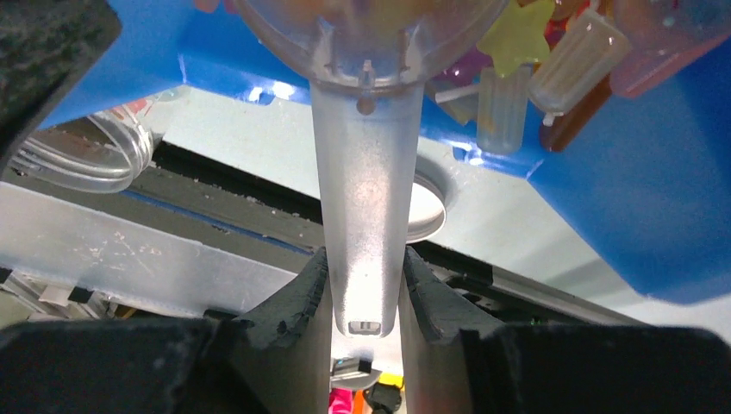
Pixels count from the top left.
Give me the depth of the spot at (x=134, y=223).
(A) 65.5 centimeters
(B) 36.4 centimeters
B
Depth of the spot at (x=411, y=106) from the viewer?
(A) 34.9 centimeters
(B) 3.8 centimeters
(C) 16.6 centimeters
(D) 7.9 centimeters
D
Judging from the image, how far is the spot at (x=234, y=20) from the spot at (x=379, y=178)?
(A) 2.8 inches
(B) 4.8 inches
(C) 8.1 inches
A
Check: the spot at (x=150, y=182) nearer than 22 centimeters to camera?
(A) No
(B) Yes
A
